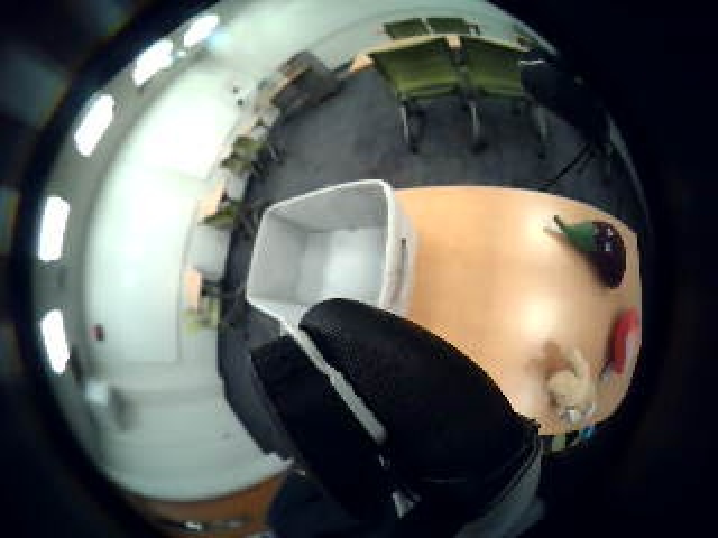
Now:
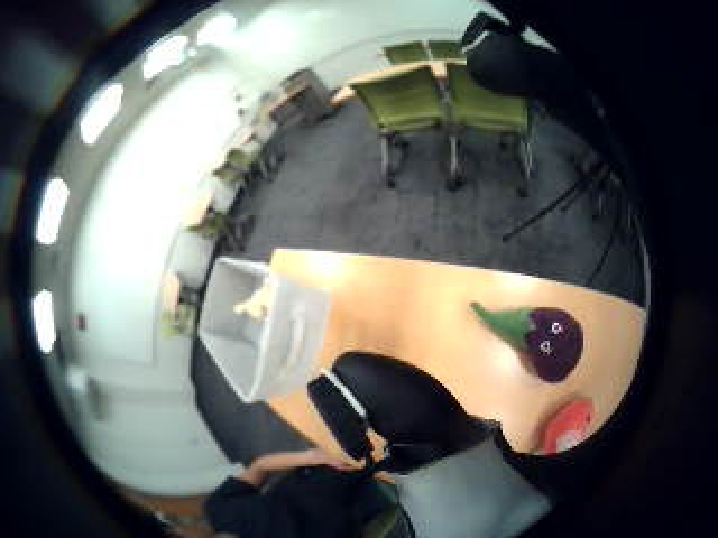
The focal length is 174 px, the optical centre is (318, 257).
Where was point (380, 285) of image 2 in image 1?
[461, 217]
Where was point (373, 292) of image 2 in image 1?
[456, 225]
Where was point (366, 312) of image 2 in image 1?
[453, 246]
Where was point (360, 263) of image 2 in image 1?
[433, 199]
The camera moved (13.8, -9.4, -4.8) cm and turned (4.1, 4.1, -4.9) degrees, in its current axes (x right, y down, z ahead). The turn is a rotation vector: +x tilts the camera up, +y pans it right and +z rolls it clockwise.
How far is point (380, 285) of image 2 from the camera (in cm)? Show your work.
Same point in image 1: (461, 217)
Lens distortion: too large to triangulate
Depth by eye: about 35.1 cm
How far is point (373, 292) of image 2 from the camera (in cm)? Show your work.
Same point in image 1: (456, 225)
Lens distortion: too large to triangulate
Depth by eye: about 35.4 cm
